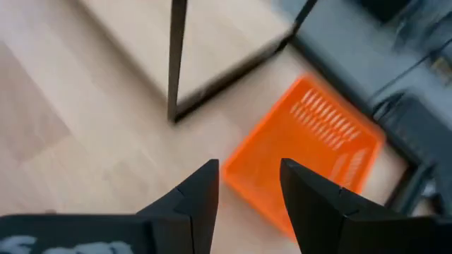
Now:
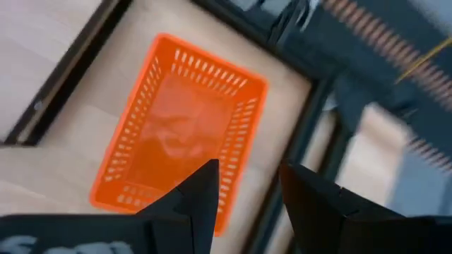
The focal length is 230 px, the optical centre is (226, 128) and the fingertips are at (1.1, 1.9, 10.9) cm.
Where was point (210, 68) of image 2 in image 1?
[329, 114]
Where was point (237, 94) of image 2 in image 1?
[341, 146]
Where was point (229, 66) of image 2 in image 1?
[348, 114]
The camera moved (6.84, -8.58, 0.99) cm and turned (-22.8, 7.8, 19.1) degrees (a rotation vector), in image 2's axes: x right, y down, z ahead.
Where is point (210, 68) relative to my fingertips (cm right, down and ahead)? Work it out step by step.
Same point in image 1: (329, 114)
Lens distortion: small
Corrected for the turn = (329, 114) rotated by (22.8, -7.8, -19.1) degrees = (278, -13)
Disparity in y = -13 - 68 = -81 px
Pixels from centre = -13 - 128 = -141 px
Depth = (focal length * move down - pixels from centre * move ahead) / disparity = (230 * (-8.58) - (-141) * 0.99) / (-81) = (-1973.4 - (-139.59)) / (-81) = -1833.81 / (-81) = 22.6 cm
Right of the camera = (x - centre x) * depth / focal length = (210 - 226) * 22.6 / 230 = -1.6 cm
Down from the camera = (y - centre y) * depth / focal length = (68 - 128) * 22.6 / 230 = -5.9 cm
Offset = (right, down, depth) - fingertips = (-1.6, -5.9, 22.6) - (1.1, 1.9, 10.9) = (-2.7, -7.8, 11.7) cm
Between the fingers? no
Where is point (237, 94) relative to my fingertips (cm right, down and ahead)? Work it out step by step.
Same point in image 1: (341, 146)
Lens distortion: small
Corrected for the turn = (341, 146) rotated by (22.8, -7.8, -19.1) degrees = (296, 20)
Disparity in y = 20 - 94 = -74 px
Pixels from centre = 20 - 128 = -108 px
Depth = (focal length * move down - pixels from centre * move ahead) / disparity = (230 * (-8.58) - (-108) * 0.99) / (-74) = (-1973.4 - (-106.92)) / (-74) = -1866.48 / (-74) = 25.2 cm
Right of the camera = (x - centre x) * depth / focal length = (237 - 226) * 25.2 / 230 = 1.2 cm
Down from the camera = (y - centre y) * depth / focal length = (94 - 128) * 25.2 / 230 = -3.7 cm
Offset = (right, down, depth) - fingertips = (1.2, -3.7, 25.2) - (1.1, 1.9, 10.9) = (0.1, -5.6, 14.3) cm
Between the fingers? no
